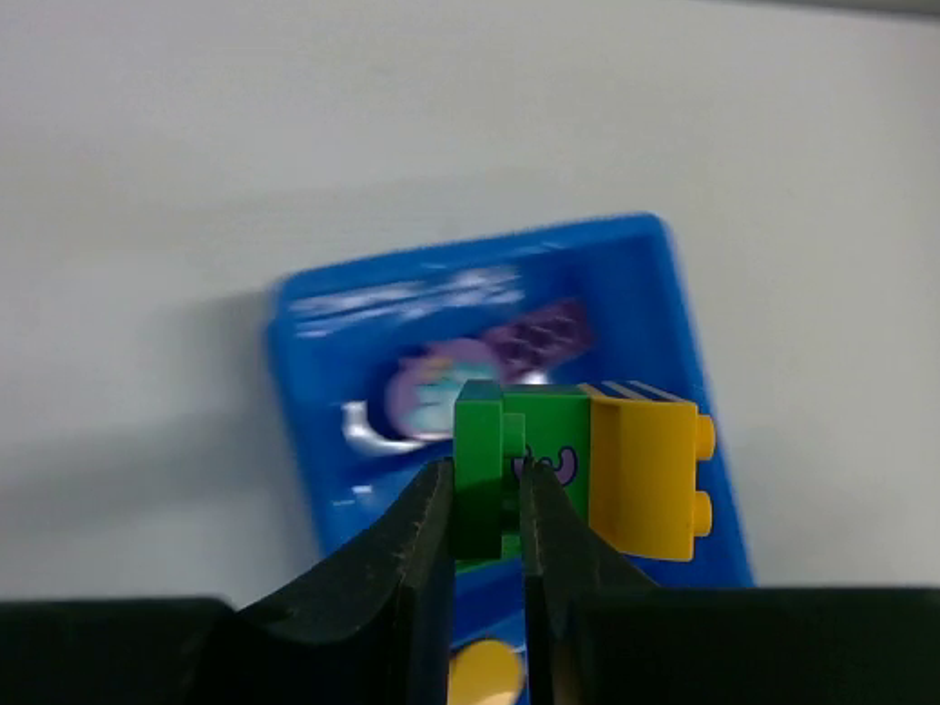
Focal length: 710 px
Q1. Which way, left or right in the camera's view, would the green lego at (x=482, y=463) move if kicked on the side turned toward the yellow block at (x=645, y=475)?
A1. left

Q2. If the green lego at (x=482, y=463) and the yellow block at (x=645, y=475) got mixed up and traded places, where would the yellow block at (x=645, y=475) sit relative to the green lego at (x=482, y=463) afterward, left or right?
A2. left

